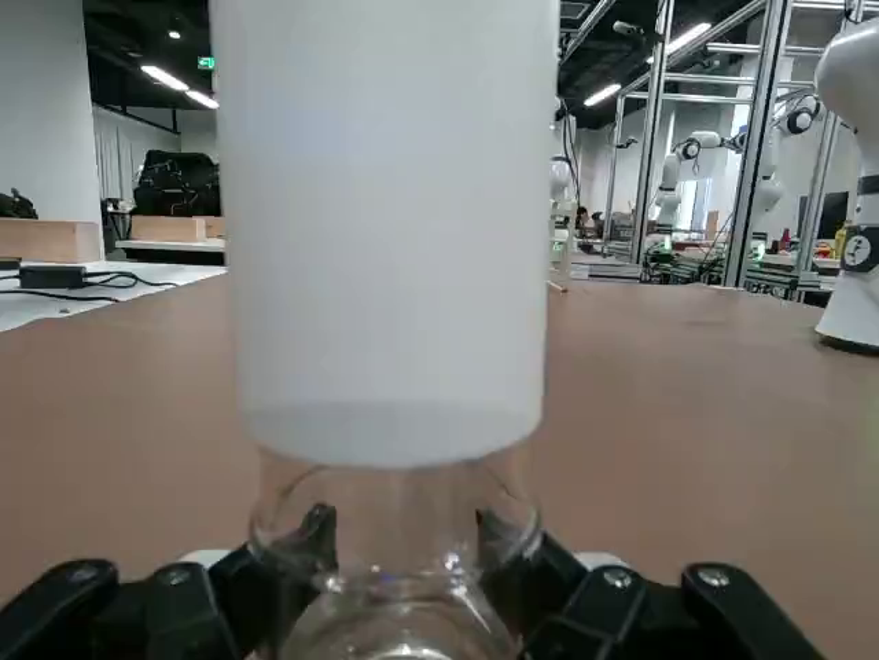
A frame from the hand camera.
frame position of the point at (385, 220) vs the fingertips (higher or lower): higher
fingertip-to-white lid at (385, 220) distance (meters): 0.096
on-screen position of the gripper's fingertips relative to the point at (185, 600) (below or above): above
